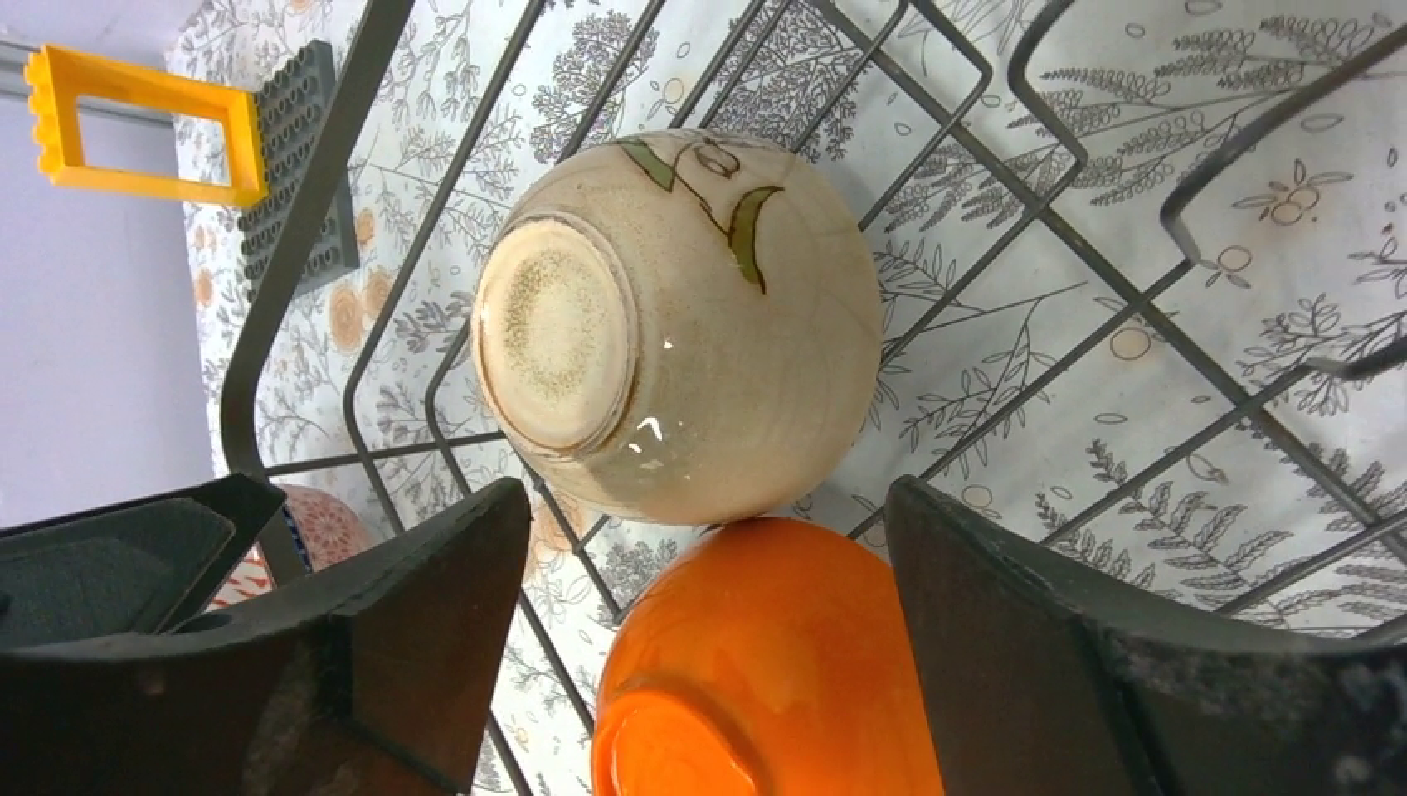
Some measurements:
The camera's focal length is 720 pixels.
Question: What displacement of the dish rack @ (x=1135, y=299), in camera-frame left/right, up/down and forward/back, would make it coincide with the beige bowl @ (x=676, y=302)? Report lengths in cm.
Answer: 11.1 cm left, then 0.4 cm down, then 2.2 cm back.

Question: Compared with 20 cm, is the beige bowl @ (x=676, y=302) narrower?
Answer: Yes.

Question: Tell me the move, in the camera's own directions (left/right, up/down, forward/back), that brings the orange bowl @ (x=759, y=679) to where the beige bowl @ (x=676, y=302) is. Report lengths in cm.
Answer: 1.8 cm left, then 8.4 cm up, then 1.3 cm back.

